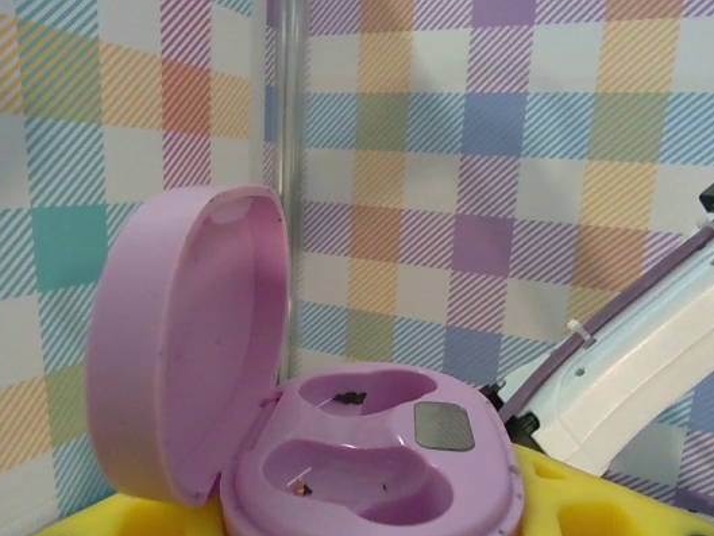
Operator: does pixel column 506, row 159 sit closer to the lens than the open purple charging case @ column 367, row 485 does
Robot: nope
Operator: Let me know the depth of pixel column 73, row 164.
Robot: It's 0.570 meters away.
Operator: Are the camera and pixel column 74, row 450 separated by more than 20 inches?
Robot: yep
